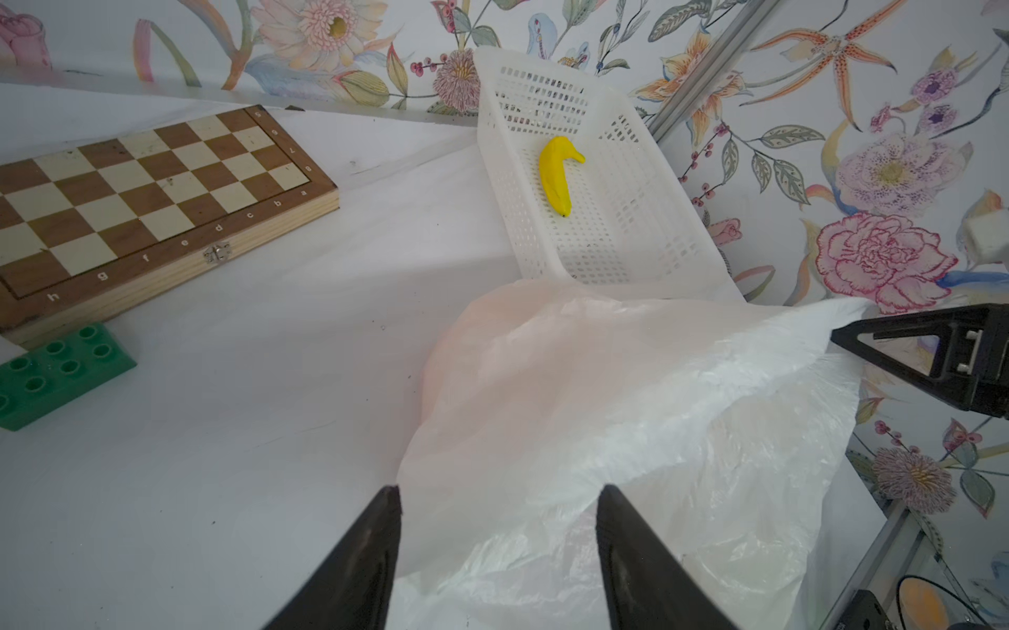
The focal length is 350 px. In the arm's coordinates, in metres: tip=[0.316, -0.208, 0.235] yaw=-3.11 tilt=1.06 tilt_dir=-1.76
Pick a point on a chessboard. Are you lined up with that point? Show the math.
Chessboard: at (124, 213)
Spot straight below the gripper: (388, 532)
Offset right in the image ≈ -0.232 m
Offset up in the image ≈ 0.197 m
Image right, in the arm's axes = (cos(yaw), sin(yaw)) = (cos(-3.11), sin(-3.11)) = (-1.000, -0.032)
Image up, in the arm's axes = (-sin(yaw), cos(yaw)) = (0.032, -1.000)
Move = offset right × image right + offset up × image up = -0.232 × (-1.000, -0.032) + 0.197 × (0.032, -1.000) = (0.238, -0.190) m
Target = tip + move = (0.316, -0.208) + (0.238, -0.190) = (0.554, -0.398) m
Length of the move = √(0.238² + (-0.190)²) = 0.305 m
Lined up (within 0.02 m)? 0.305 ≥ 0.02, so no
